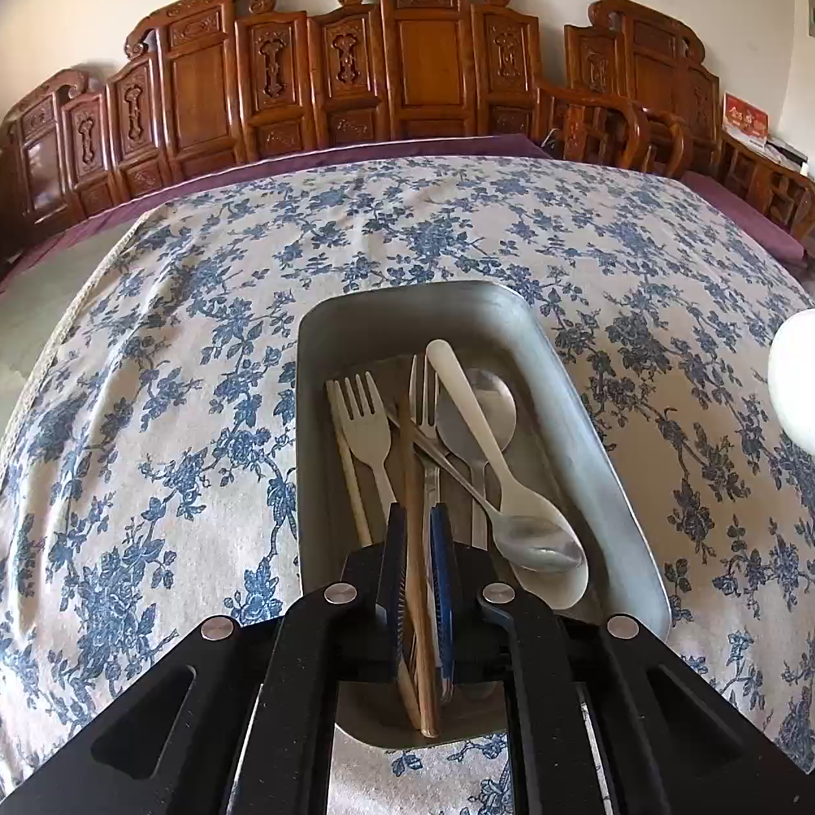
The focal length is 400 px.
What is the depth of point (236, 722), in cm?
5.1
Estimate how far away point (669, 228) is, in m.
0.410
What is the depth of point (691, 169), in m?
1.036
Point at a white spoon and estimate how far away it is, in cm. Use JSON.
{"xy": [562, 588], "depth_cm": 15.2}
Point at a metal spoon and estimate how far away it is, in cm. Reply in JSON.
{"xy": [497, 403], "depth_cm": 21.1}
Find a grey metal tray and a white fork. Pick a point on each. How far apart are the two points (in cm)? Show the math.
Grey metal tray: pixel (371, 330), depth ≈ 22.8 cm
White fork: pixel (367, 429), depth ≈ 21.1 cm
Gap in the image plane ≈ 5.7 cm
Depth gap = 22.8 − 21.1 = 1.7 cm
Total distance = √(gap in the image plane² + depth gap²) = √(5.7² + 1.7²) = 5.9 cm
